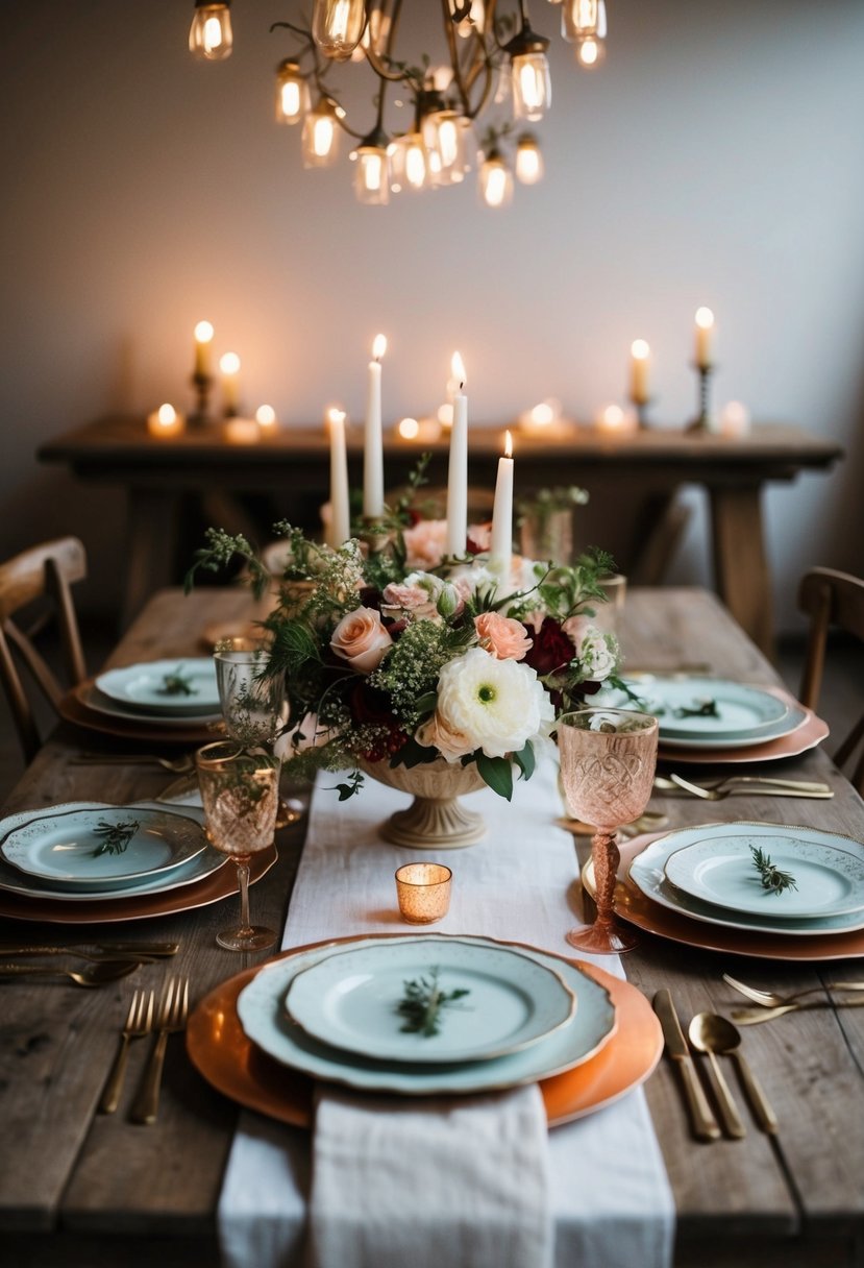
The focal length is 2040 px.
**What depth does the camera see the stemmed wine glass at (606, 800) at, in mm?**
1583 millimetres, roughly.

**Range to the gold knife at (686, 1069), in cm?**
139.5 centimetres.

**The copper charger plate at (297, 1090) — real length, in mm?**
320 millimetres end to end.

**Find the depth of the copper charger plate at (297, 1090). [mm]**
About 1352 millimetres from the camera.

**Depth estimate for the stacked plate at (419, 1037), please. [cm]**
Around 137.0 centimetres.

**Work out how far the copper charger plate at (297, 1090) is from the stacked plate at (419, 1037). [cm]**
Around 8.9 centimetres.

